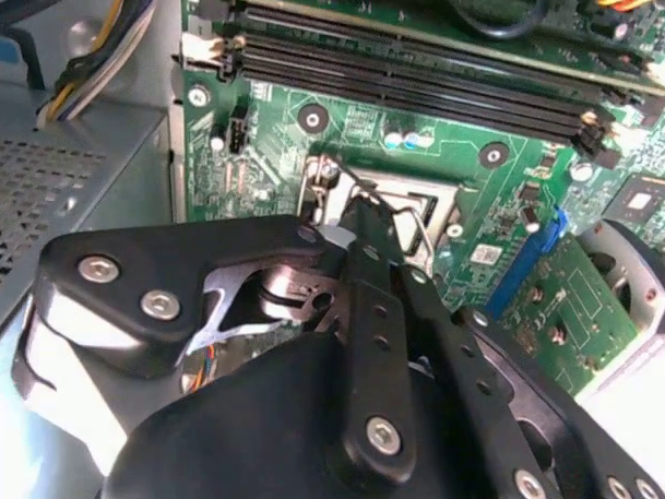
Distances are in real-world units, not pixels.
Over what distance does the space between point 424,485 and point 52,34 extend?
19.1cm

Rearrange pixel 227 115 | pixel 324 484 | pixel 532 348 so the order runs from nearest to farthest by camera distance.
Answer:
pixel 324 484 → pixel 227 115 → pixel 532 348

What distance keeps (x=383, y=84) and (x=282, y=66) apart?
0.121ft

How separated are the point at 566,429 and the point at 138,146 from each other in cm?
15.6

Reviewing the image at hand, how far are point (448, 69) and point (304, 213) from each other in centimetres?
8.5

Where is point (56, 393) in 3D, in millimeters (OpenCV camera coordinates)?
(-47, 25, 73)

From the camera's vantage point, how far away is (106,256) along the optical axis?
0.245 ft

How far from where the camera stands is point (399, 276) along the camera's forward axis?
4.84 inches

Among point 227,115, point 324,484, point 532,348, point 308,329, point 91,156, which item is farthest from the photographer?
point 532,348

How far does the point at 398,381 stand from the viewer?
0.245ft

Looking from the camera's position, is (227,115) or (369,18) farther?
(227,115)

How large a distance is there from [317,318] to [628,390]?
0.230 metres

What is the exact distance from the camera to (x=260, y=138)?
17.7 centimetres

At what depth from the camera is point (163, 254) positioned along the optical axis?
82 millimetres

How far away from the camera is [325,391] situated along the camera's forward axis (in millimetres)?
76

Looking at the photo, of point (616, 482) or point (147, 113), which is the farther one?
point (147, 113)

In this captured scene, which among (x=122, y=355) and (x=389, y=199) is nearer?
(x=122, y=355)

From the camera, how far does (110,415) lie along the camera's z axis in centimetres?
6.4

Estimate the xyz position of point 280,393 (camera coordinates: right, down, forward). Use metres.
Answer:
(-0.009, 0.024, 0.072)

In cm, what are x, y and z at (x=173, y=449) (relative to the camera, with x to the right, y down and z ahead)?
(-2.1, 2.6, 5.6)

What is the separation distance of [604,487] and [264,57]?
0.495 ft

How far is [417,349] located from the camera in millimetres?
102

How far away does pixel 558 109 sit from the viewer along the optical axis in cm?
16.1
